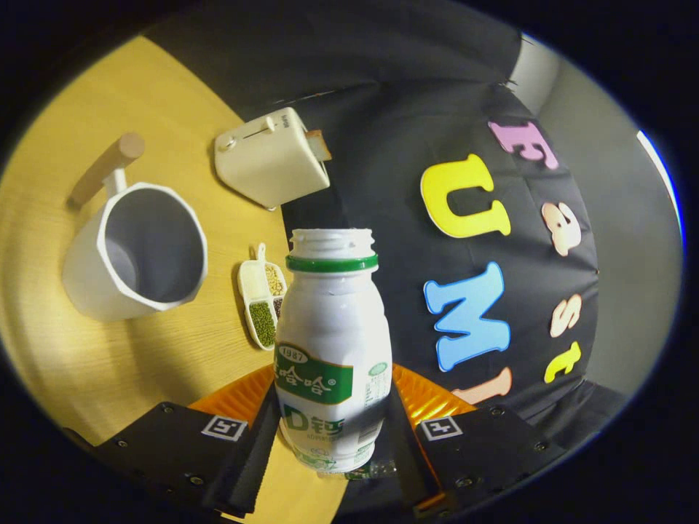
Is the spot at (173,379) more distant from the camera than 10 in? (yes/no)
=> no
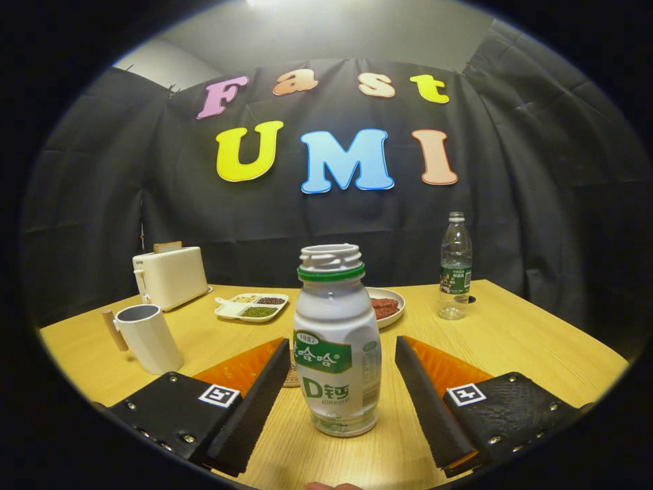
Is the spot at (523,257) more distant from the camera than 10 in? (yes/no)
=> yes
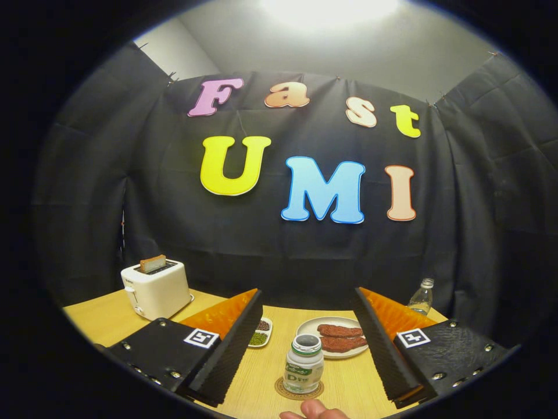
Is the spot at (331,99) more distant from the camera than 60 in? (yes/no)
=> no
